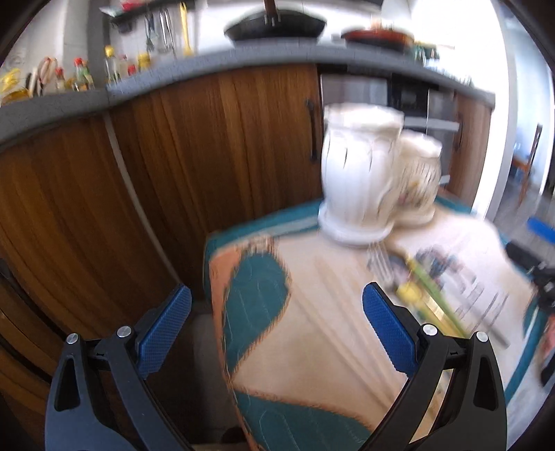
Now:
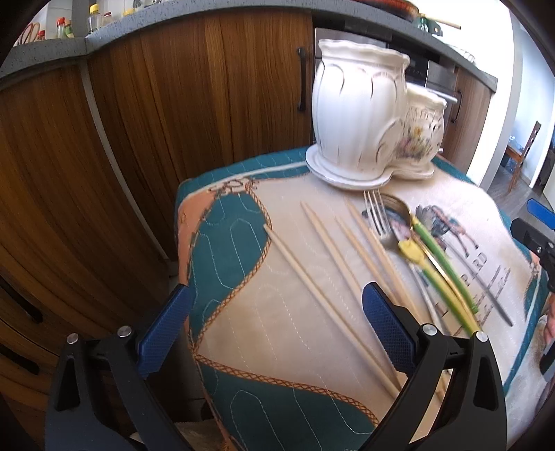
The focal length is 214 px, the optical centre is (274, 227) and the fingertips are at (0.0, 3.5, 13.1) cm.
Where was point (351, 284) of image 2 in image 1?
[357, 325]
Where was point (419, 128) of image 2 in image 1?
[415, 182]
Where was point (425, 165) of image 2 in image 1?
[425, 211]
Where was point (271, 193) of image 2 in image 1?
[289, 251]
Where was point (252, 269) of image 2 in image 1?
[276, 315]
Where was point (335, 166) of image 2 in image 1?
[343, 225]
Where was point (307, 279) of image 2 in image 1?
[321, 323]
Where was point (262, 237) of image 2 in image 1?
[283, 291]
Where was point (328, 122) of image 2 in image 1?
[335, 189]
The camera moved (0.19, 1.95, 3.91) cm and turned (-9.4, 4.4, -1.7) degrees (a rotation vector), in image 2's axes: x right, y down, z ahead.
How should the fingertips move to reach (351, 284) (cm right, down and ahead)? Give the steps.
Same point in image 1: (357, 325)
Lens distortion: too large to triangulate
Depth ≈ 14.6 cm
Right of the camera ≈ 5.6 cm
Down from the camera ≈ 4.1 cm
From the fingertips = (right, down, depth) - fingertips = (5.6, 4.1, 14.6) - (0.0, 3.5, 13.1) = (5.6, 0.6, 1.5) cm
Is that point where the fingertips would close? no
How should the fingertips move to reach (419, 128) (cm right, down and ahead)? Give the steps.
Same point in image 1: (415, 182)
Lens distortion: too large to triangulate
Depth ≈ 16.7 cm
Right of the camera ≈ 15.0 cm
Down from the camera ≈ -10.4 cm
From the fingertips = (right, down, depth) - fingertips = (15.0, -10.4, 16.7) - (0.0, 3.5, 13.1) = (15.0, -13.9, 3.6) cm
Is that point where the fingertips would close? no
